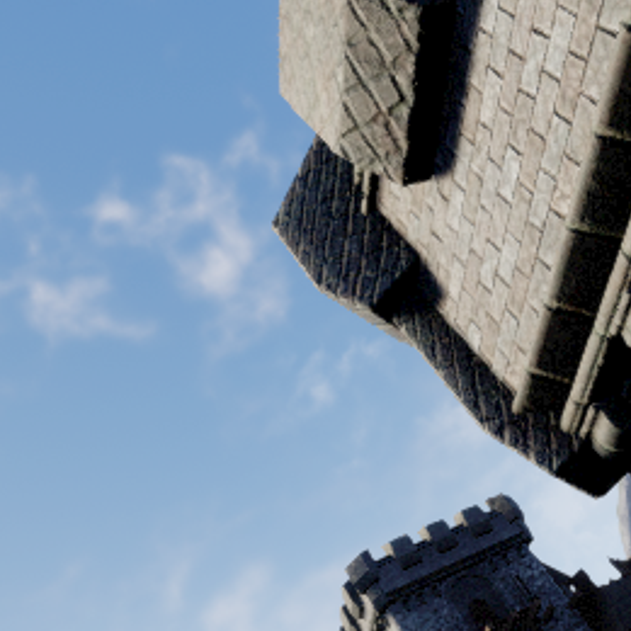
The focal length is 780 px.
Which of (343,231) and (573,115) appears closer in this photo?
(573,115)

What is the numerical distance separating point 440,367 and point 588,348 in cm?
152

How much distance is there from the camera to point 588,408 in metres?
5.13

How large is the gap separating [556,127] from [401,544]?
4349cm

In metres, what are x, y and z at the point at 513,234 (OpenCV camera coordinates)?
(1.37, -0.55, 5.20)

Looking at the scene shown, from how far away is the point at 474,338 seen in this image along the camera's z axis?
6004 millimetres

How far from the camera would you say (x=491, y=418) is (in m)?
5.74

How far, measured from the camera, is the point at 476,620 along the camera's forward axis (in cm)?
4303

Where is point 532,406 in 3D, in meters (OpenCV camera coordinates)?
(1.59, 0.66, 5.51)

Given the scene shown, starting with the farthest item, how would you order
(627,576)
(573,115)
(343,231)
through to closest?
(627,576) → (343,231) → (573,115)

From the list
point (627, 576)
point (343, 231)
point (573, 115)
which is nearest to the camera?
point (573, 115)

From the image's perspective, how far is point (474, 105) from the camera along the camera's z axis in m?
5.24

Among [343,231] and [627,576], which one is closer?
[343,231]

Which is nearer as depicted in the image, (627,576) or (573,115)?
(573,115)

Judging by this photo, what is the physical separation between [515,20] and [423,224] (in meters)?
1.97

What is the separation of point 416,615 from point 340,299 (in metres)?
40.3

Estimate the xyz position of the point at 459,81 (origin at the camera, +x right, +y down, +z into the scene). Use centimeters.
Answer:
(102, -161, 533)

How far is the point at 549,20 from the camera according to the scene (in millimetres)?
4380

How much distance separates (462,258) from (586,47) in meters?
2.01

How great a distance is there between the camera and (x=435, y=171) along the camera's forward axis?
19.4 feet

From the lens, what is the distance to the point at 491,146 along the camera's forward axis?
518 cm

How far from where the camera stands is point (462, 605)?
43.6 metres

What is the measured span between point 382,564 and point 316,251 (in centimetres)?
4063
